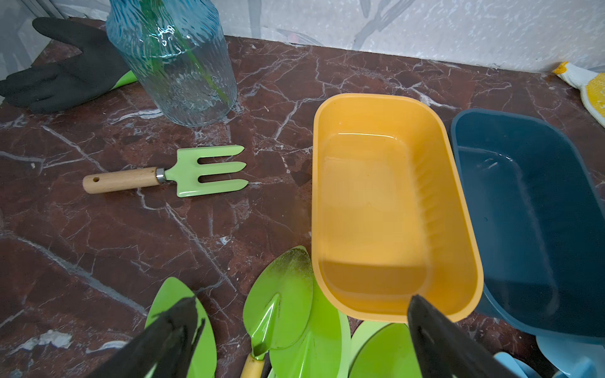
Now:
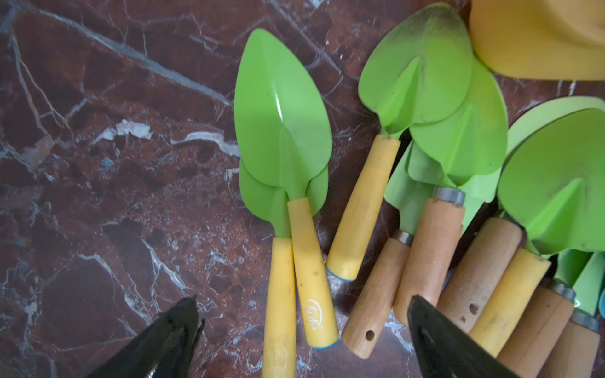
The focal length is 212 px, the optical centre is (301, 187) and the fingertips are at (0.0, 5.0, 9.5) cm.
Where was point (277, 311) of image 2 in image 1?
out of view
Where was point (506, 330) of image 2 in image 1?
out of view
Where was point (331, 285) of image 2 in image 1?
out of view
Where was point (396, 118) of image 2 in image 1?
[264, 339]
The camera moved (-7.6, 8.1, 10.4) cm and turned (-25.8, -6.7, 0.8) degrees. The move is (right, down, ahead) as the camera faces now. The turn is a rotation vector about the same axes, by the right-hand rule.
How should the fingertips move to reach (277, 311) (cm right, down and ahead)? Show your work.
Same point in image 1: out of view, so can't triangulate
Depth ≈ 15.4 cm
Right of the camera ≈ -1.7 cm
Down from the camera ≈ 8.4 cm
Offset = (right, down, depth) - fingertips = (-1.7, 8.4, 15.4) - (0.0, 5.0, 9.5) = (-1.7, 3.4, 5.9) cm
Between the fingers? no
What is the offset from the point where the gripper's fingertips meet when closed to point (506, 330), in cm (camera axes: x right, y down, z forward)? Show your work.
Same point in image 1: out of view, so can't triangulate
Depth ≈ 14.4 cm
Right of the camera ≈ 14.0 cm
Down from the camera ≈ 9.1 cm
Offset = (right, down, depth) - fingertips = (14.0, 9.1, 14.4) - (0.0, 5.0, 9.5) = (14.0, 4.1, 4.9) cm
Between the fingers? no
